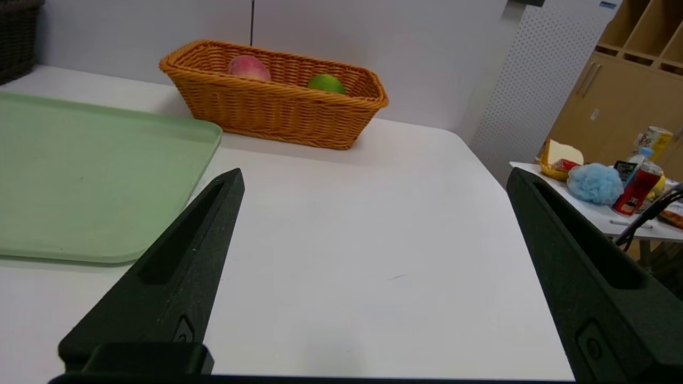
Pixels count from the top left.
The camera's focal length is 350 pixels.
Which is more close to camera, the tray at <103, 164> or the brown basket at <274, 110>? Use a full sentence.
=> Measured from the camera, the closer of the tray at <103, 164> and the brown basket at <274, 110> is the tray.
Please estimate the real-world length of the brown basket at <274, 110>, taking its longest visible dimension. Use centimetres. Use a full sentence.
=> At full length, the brown basket at <274, 110> measures close to 25.8 cm.
